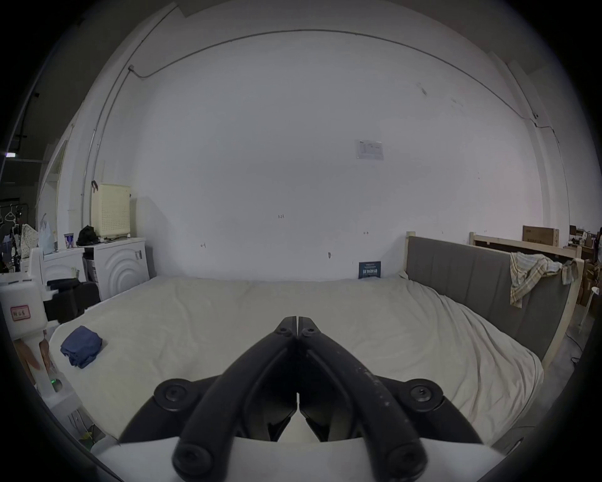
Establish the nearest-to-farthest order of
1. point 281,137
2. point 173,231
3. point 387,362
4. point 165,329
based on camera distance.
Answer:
point 387,362
point 165,329
point 281,137
point 173,231

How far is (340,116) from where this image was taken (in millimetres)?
1150

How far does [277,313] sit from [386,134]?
1471mm

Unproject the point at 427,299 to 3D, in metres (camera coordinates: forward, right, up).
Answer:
(0.705, 0.623, -0.286)

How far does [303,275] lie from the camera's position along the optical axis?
127.6 centimetres

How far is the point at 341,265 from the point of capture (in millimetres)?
1264

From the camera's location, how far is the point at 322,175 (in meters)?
1.21

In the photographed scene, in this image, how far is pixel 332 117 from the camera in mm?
1154

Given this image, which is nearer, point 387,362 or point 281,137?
point 387,362

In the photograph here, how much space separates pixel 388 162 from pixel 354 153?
0.28 metres

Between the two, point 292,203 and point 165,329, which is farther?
point 292,203

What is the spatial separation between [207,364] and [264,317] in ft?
1.11

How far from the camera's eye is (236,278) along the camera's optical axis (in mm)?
1296

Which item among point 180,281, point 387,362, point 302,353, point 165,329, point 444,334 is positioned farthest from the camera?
point 180,281

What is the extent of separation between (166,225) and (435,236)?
2.31m

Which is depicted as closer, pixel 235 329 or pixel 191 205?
pixel 235 329

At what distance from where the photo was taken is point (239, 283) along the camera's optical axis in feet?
3.74

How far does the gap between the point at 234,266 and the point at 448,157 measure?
2.09m

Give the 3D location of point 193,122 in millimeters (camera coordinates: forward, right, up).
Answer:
(1171, -968, 1073)

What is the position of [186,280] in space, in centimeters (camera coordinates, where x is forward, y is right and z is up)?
(112.2, -85.0, -28.8)

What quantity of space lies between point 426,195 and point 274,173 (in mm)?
1227

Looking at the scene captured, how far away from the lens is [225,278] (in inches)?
51.12

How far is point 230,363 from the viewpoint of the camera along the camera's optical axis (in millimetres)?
423
